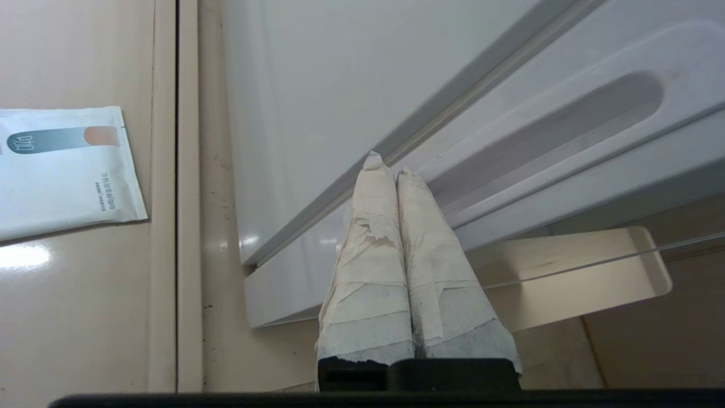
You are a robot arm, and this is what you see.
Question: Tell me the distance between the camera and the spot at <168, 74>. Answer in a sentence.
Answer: That's 12.3 inches.

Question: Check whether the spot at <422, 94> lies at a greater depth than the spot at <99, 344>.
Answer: No

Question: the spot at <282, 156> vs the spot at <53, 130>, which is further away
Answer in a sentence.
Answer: My answer is the spot at <53, 130>.

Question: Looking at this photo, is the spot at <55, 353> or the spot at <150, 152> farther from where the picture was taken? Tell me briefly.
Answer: The spot at <150, 152>, I'd say.

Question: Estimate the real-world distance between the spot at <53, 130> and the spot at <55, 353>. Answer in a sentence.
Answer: They're about 6.1 inches apart.

